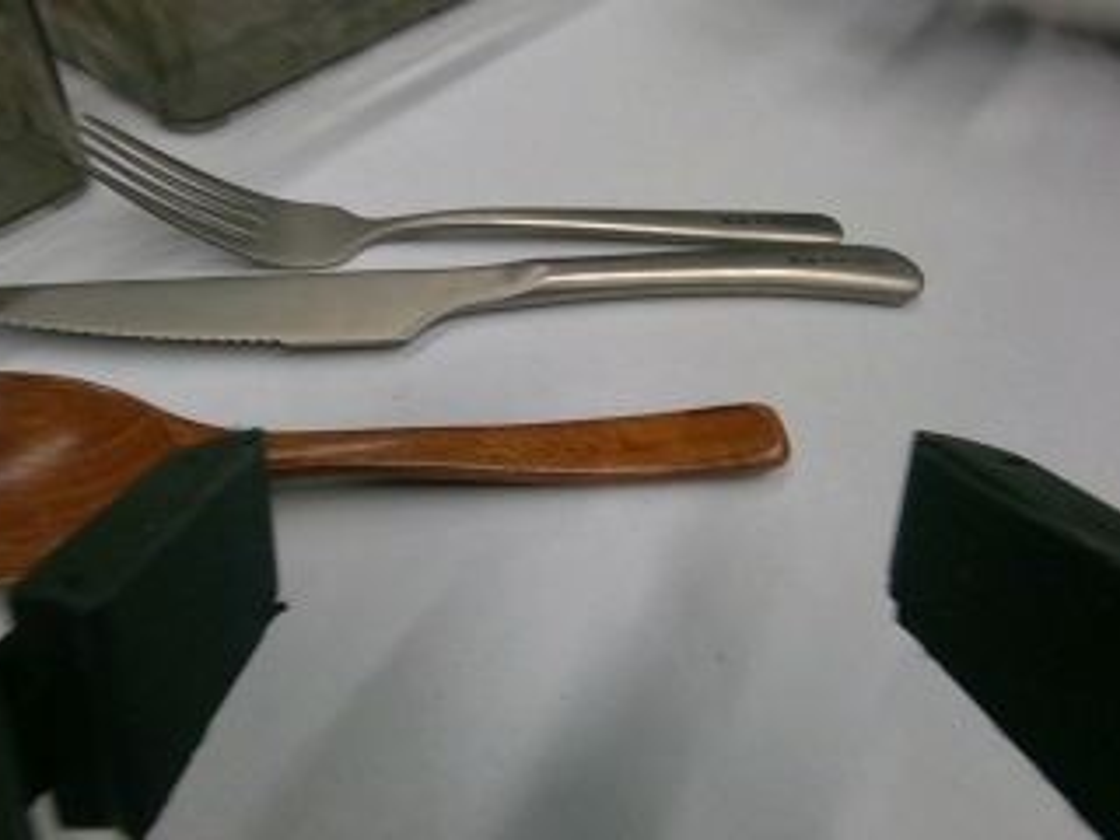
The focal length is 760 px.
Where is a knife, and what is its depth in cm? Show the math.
Position in the image: (351, 306)
Edges: (6, 325), (922, 279)
Apparent size = √((922 − 6)² + (325 − 279)²) = 917 px
Physical size ≈ 21.4 cm
Distance = focal length × physical size / apparent size = 760 × 21.4 / 917 = 17.7 cm
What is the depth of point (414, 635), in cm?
12.7
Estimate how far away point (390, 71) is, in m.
0.235
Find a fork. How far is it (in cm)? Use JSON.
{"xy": [288, 236], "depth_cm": 18.0}
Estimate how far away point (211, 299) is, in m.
0.161
